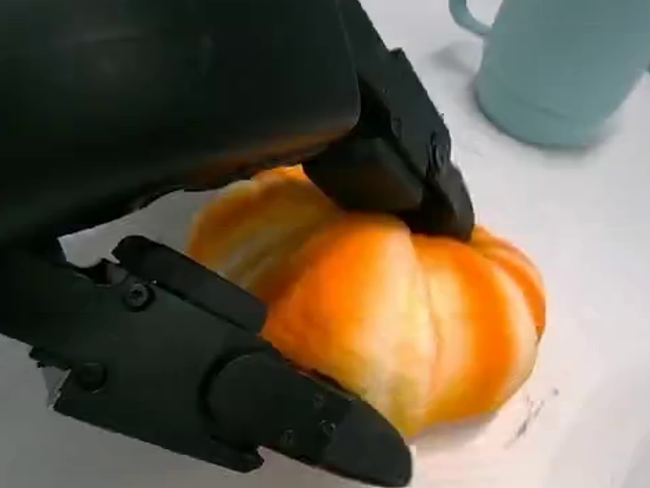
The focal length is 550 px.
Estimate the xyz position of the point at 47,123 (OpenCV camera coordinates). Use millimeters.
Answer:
(-28, -12, 58)

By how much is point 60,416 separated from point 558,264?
0.565 feet

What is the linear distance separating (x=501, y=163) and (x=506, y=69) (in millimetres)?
43

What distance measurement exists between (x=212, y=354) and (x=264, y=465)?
0.206 feet

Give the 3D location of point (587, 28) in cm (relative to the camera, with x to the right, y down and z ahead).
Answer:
(10.4, -8.6, 21.2)

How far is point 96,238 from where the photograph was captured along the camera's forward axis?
0.582 ft

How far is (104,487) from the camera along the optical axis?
5.13 inches

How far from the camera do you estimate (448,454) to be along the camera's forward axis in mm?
147

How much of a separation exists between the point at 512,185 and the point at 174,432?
18.7 cm

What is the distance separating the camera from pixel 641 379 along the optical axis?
0.567 feet

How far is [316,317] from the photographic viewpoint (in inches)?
4.55

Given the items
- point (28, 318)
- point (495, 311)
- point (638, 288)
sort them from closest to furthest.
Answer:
point (28, 318) < point (495, 311) < point (638, 288)

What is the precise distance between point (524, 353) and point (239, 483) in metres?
0.079

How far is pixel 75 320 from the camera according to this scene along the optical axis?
3.09 inches

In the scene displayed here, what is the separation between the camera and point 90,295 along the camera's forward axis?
0.080m

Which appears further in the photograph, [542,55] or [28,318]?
[542,55]

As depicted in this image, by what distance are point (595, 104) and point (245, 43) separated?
0.696 ft

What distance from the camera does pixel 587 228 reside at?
22.0cm

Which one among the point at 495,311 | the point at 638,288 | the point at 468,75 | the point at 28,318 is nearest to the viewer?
the point at 28,318

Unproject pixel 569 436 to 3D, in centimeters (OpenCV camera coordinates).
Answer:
(7.3, 5.8, 15.5)

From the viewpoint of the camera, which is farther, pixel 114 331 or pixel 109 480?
pixel 109 480

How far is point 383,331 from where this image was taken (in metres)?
0.114

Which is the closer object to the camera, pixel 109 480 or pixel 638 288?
pixel 109 480
